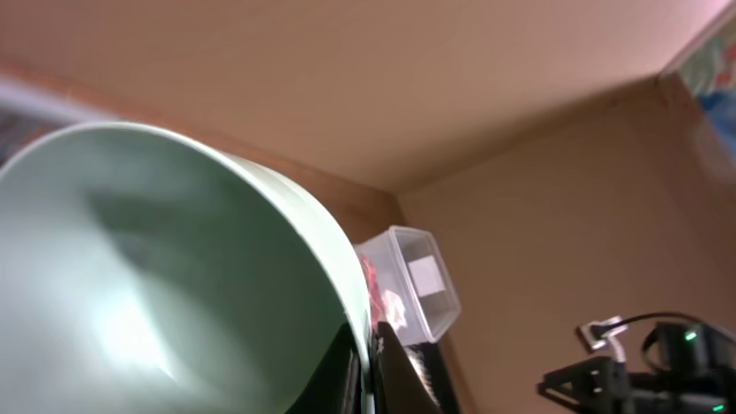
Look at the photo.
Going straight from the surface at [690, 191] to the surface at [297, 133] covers 35.2 inches.
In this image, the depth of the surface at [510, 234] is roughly 39.4 inches.
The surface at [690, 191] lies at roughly 33.1 inches from the camera.
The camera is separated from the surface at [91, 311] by 4.6 inches.
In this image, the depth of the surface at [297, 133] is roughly 20.7 inches.
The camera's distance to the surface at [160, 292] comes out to 5.1 inches.
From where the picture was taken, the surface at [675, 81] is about 33.6 inches away.
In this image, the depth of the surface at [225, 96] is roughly 15.3 inches.
